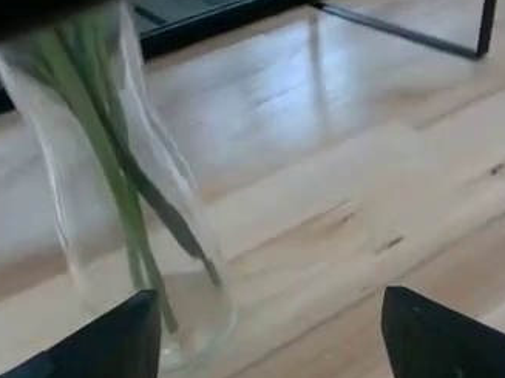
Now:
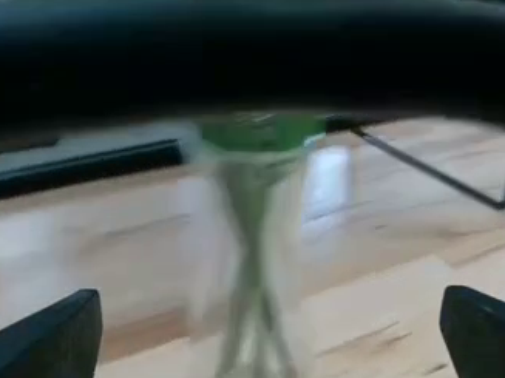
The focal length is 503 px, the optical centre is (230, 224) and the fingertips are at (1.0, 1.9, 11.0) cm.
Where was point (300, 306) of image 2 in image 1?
[219, 202]
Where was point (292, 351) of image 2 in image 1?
[208, 254]
